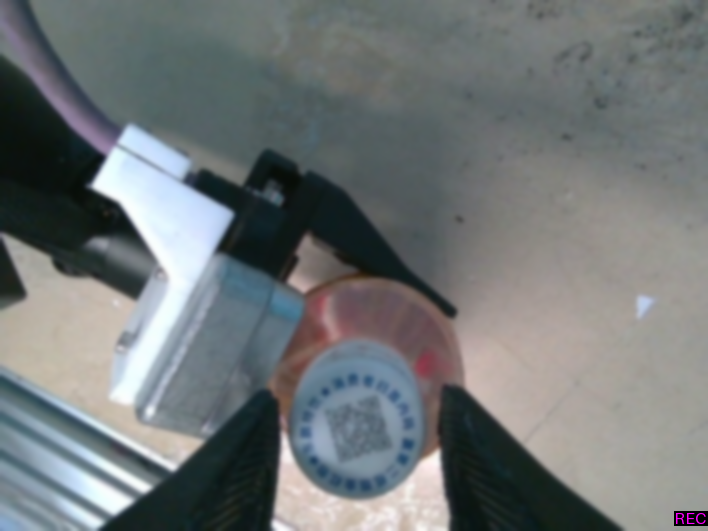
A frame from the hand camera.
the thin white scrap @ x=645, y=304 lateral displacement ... Right 17 cm.
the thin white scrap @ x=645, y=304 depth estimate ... 25 cm.
